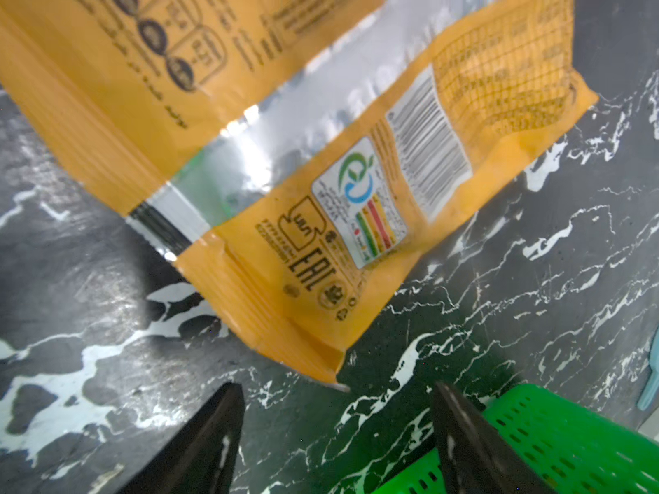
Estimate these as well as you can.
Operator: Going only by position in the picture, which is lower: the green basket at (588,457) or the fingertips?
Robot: The green basket at (588,457).
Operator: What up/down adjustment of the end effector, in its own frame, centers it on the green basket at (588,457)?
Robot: Down by 7.3 cm.
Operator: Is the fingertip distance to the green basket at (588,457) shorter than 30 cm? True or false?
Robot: True.
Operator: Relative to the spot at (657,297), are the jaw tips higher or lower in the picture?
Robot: Lower.
